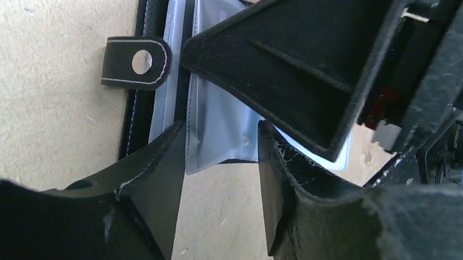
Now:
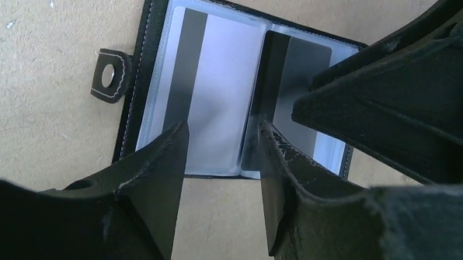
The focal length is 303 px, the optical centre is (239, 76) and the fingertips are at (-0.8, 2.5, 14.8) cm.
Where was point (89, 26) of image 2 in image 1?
[119, 5]
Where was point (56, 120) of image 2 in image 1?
[82, 101]
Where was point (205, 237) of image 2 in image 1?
[217, 223]
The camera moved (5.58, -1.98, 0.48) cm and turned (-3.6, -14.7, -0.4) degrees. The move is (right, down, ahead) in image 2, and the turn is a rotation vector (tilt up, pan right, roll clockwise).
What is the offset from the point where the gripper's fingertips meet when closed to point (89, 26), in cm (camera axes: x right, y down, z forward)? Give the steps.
In image 1: (119, 5)
Lens distortion: small
Without the rotation = (119, 5) rotated by (3.6, 14.7, 0.4) degrees = (202, -11)
Parallax in x = 202 − 89 = 113 px
Pixels from centre = 202 − 239 = -37 px
Depth = (focal length × move right − pixels from centre × move ahead) ÷ parallax = (303 × 5.58 − (-37) × 0.48) ÷ 113 = (1690.74 − (-17.76)) ÷ 113 = 1708.5 ÷ 113 = 15.1 cm
Right of the camera = (x − centre x) × depth ÷ focal length = (89 − 239) × 15.1 ÷ 303 = -7.5 cm
Down from the camera = (y − centre y) × depth ÷ focal length = (26 − 76) × 15.1 ÷ 303 = -2.5 cm
From the fingertips = (right, down, depth) − fingertips = (-7.5, -2.5, 15.1) − (-0.8, 2.5, 14.8) = (-6.7, -5.0, 0.3) cm
If I closed now, would that point be between the fingertips? no
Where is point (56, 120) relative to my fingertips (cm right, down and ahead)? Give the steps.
In image 1: (82, 101)
Lens distortion: small
Without the rotation = (82, 101) rotated by (3.6, 14.7, 0.4) degrees = (171, 80)
Parallax in x = 171 − 56 = 115 px
Pixels from centre = 171 − 239 = -68 px
Depth = (focal length × move right − pixels from centre × move ahead) ÷ parallax = (303 × 5.58 − (-68) × 0.48) ÷ 115 = (1690.74 − (-32.64)) ÷ 115 = 1723.38 ÷ 115 = 15.0 cm
Right of the camera = (x − centre x) × depth ÷ focal length = (56 − 239) × 15.0 ÷ 303 = -9.1 cm
Down from the camera = (y − centre y) × depth ÷ focal length = (120 − 76) × 15.0 ÷ 303 = 2.2 cm
From the fingertips = (right, down, depth) − fingertips = (-9.1, 2.2, 15.0) − (-0.8, 2.5, 14.8) = (-8.3, -0.3, 0.2) cm
If I closed now, would that point be between the fingertips? no
